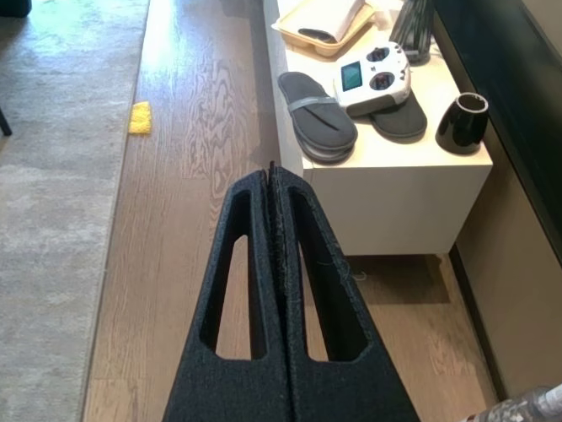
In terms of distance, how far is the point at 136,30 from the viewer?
208.1 cm

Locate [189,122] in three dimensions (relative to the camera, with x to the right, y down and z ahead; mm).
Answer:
(-309, -290, 1749)

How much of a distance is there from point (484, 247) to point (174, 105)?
1.06 m

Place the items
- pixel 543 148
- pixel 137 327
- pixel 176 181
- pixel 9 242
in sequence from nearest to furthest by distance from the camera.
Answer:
pixel 543 148 → pixel 137 327 → pixel 9 242 → pixel 176 181

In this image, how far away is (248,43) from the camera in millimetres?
2073

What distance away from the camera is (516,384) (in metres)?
1.17

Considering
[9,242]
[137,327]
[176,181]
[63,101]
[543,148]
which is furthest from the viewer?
[63,101]

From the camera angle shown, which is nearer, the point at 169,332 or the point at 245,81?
the point at 169,332

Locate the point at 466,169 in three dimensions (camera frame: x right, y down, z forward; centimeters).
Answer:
(37.1, -8.6, 114.5)

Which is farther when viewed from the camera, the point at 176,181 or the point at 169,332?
the point at 176,181

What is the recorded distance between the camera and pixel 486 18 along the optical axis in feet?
4.20

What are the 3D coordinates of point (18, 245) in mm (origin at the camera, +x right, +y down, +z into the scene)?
(-703, 91, 1372)

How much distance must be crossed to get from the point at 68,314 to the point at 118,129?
26.59 inches

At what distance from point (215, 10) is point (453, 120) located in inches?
55.50

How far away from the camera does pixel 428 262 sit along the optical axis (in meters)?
1.46

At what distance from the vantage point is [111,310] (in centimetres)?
127.8

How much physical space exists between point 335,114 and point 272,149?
1.948 ft

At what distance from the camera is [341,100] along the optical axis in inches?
46.08

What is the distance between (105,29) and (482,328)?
171.4 centimetres

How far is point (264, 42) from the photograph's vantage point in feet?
6.86

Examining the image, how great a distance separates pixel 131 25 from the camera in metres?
2.11

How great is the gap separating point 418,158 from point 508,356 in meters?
0.47

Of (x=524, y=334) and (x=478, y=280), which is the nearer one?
(x=524, y=334)
